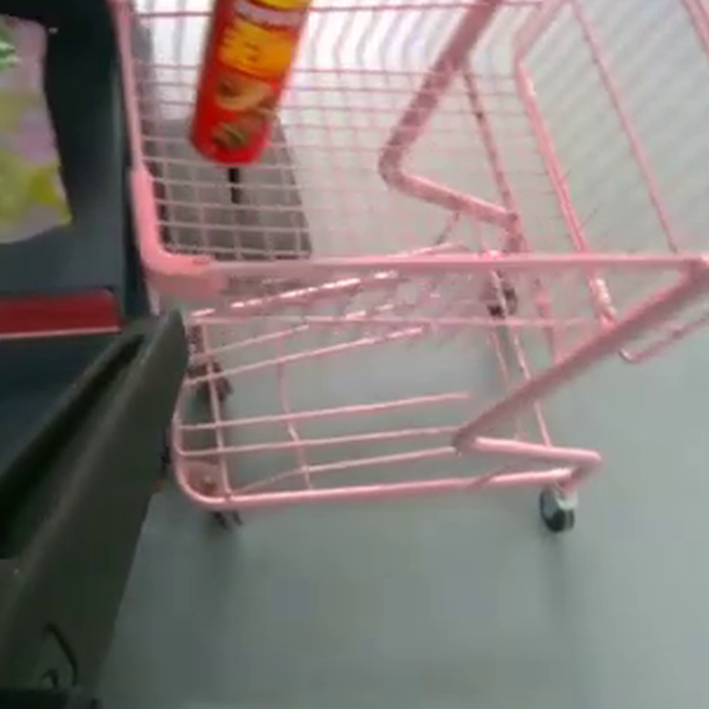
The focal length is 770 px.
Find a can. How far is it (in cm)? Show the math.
Location: (258, 50)
Endpoints: (209, 39), (294, 56)
Size in pixels = √((294 - 209)² + (56 - 39)²) = 87 px
Physical size ≈ 6.0 cm
Depth = focal length × physical size / size in pixels = 770 × 6.0 / 87 = 53.1 cm
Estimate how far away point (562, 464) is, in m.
1.127
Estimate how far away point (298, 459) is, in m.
1.143
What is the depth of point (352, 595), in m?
1.118
